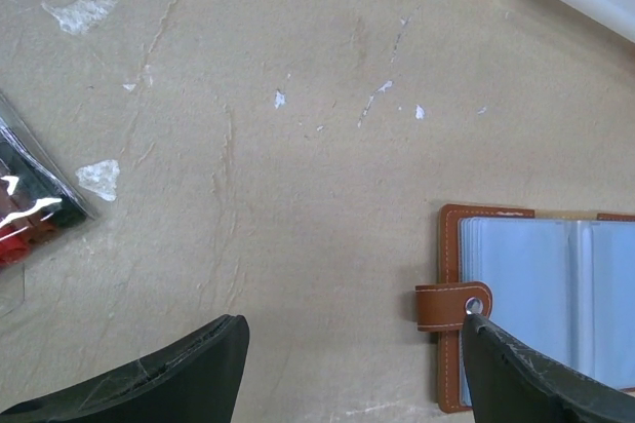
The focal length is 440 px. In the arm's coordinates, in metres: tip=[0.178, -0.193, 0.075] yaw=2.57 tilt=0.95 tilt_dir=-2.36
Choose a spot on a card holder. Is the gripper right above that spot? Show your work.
Card holder: at (572, 269)
Where the gripper would land: (319, 314)
Error right in the picture ≈ 0.135 m
Error up in the picture ≈ 0.021 m
Picture right, in the arm's axes = (cos(yaw), sin(yaw)) = (cos(2.57), sin(2.57)) = (-0.841, 0.541)
Picture up, in the arm's axes = (-sin(yaw), cos(yaw)) = (-0.541, -0.841)
Move = error right × picture right + error up × picture up = 0.135 × (-0.841, 0.541) + 0.021 × (-0.541, -0.841) = (-0.125, 0.055) m
Target = tip + move = (0.178, -0.193) + (-0.125, 0.055) = (0.053, -0.138) m
Distance to move = √((-0.125)² + 0.055²) = 0.137 m
Lined up (within 0.02 m)? 0.137 ≥ 0.02, so no
